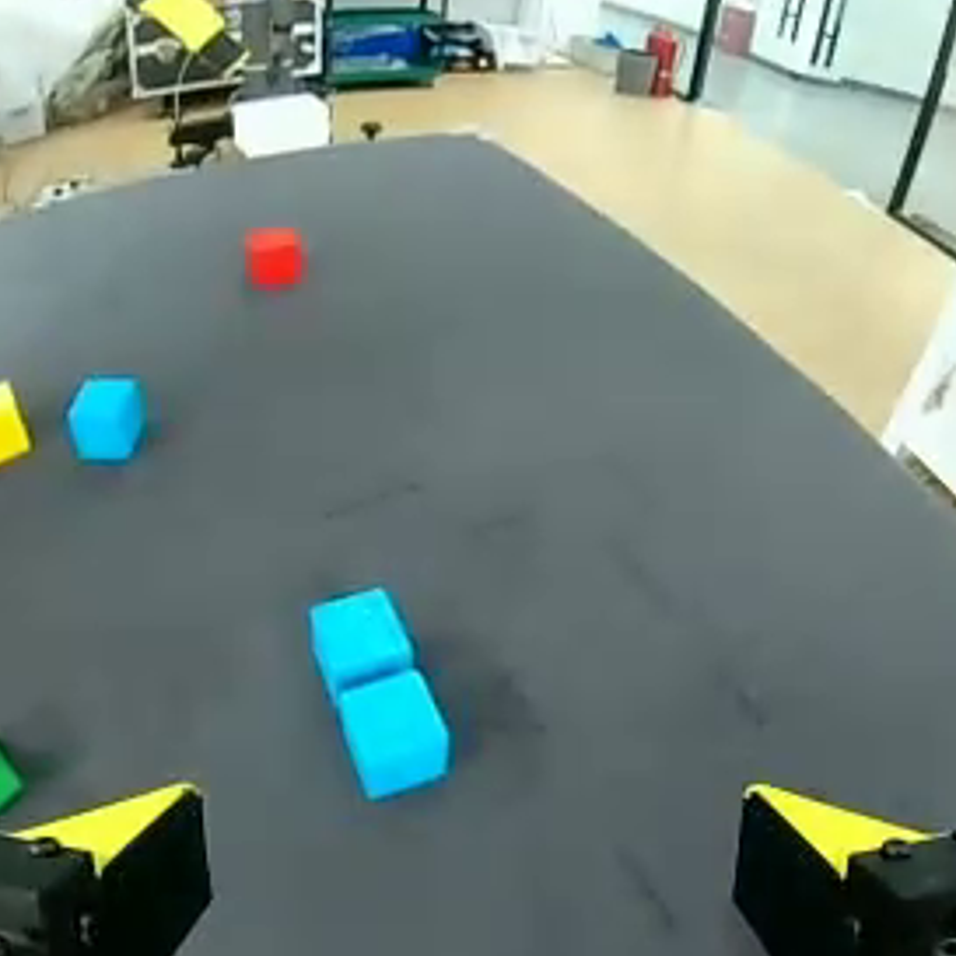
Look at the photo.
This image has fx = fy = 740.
1. Estimate the camera's range to the small blue cube at (393, 730). Round it.
24 cm
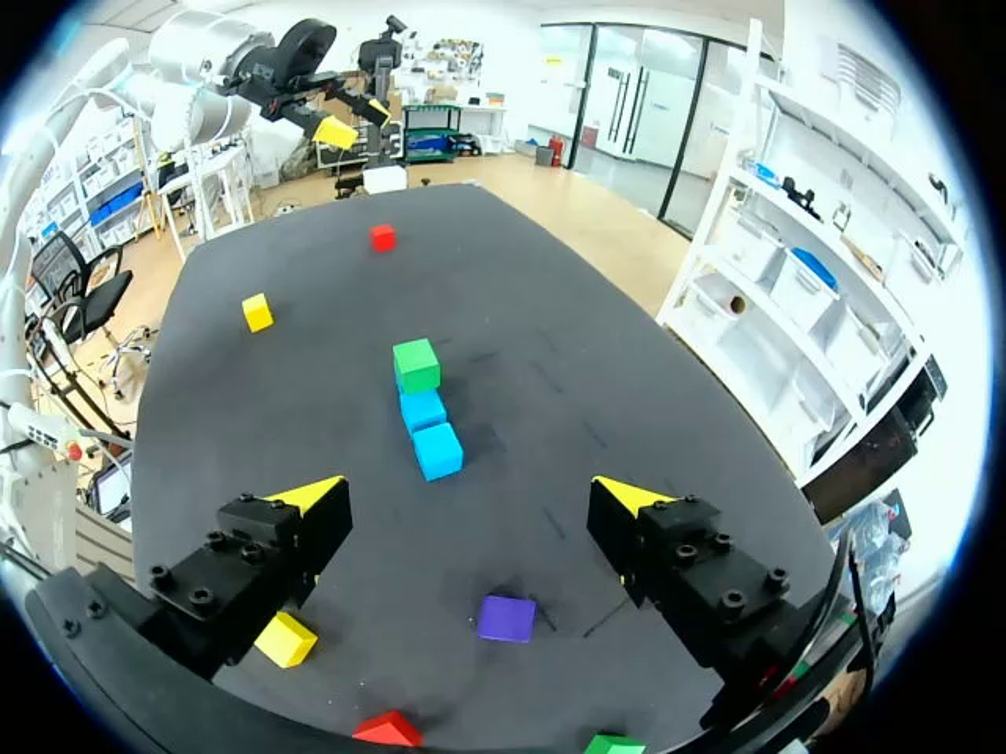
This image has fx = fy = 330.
2. Estimate the camera's range to the purple cube at (505, 619). Round it.
16 cm
